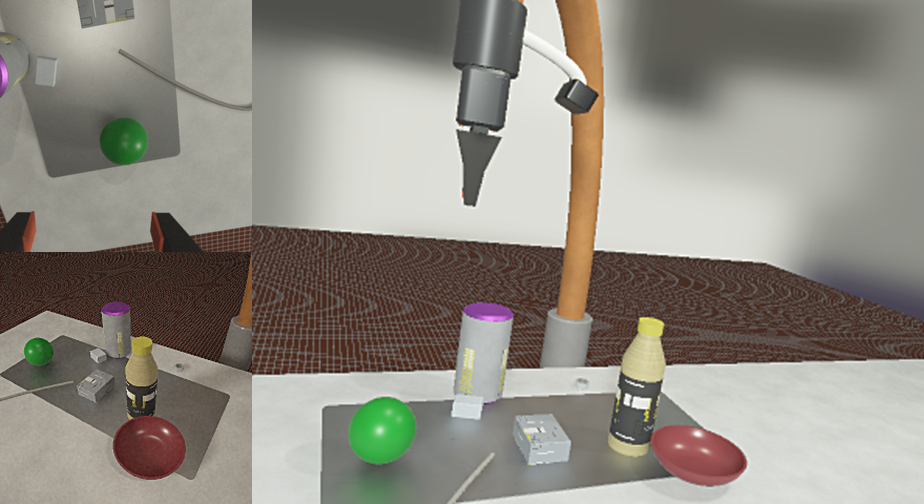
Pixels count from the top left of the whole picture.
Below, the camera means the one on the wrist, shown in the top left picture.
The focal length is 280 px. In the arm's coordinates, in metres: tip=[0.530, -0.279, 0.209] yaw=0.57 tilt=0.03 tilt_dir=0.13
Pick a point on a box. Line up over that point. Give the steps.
Box: pixel (105, 12)
Spot straight below the gripper: (89, 92)
Gap right in the picture: about 0.019 m
Gap up in the picture: about 0.103 m
Picture right, in the arm's axes = (cos(yaw), sin(yaw)) = (cos(0.57), sin(0.57)) = (0.842, 0.540)
Picture up, in the arm's axes = (-sin(yaw), cos(yaw)) = (-0.540, 0.842)
Move = gap right * picture right + gap up * picture up = 0.019 * (0.842, 0.540) + 0.103 * (-0.540, 0.842) = (-0.040, 0.097) m
Goal = tip + move = (0.530, -0.279) + (-0.040, 0.097) = (0.490, -0.182) m
Distance to move = sqrt((-0.040)^2 + 0.097^2) = 0.105 m
Lined up before moving (within 0.02 m)? 0.105 >= 0.02, so no
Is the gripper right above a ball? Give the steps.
Ball: pixel (123, 141)
Spot straight below the gripper: (89, 92)
Gap right in the picture: about 0.044 m
Gap up in the picture: about -0.047 m
Picture right, in the arm's axes = (cos(yaw), sin(yaw)) = (cos(0.57), sin(0.57)) = (0.842, 0.540)
Picture up, in the arm's axes = (-sin(yaw), cos(yaw)) = (-0.540, 0.842)
Move = gap right * picture right + gap up * picture up = 0.044 * (0.842, 0.540) + (-0.047) * (-0.540, 0.842) = (0.062, -0.016) m
Goal = tip + move = (0.530, -0.279) + (0.062, -0.016) = (0.592, -0.295) m
Distance to move = sqrt(0.062^2 + (-0.016)^2) = 0.064 m
Lined up (within 0.02 m)? 0.064 >= 0.02, so no
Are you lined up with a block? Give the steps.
Block: pixel (45, 71)
Spot straight below the gripper: (89, 92)
Gap right in the picture: about -0.056 m
Gap up in the picture: about 0.033 m
Picture right, in the arm's axes = (cos(yaw), sin(yaw)) = (cos(0.57), sin(0.57)) = (0.842, 0.540)
Picture up, in the arm's axes = (-sin(yaw), cos(yaw)) = (-0.540, 0.842)
Move = gap right * picture right + gap up * picture up = -0.056 * (0.842, 0.540) + 0.033 * (-0.540, 0.842) = (-0.065, -0.002) m
Goal = tip + move = (0.530, -0.279) + (-0.065, -0.002) = (0.465, -0.281) m
Distance to move = sqrt((-0.065)^2 + (-0.002)^2) = 0.065 m
Lined up (within 0.02 m)? 0.065 >= 0.02, so no
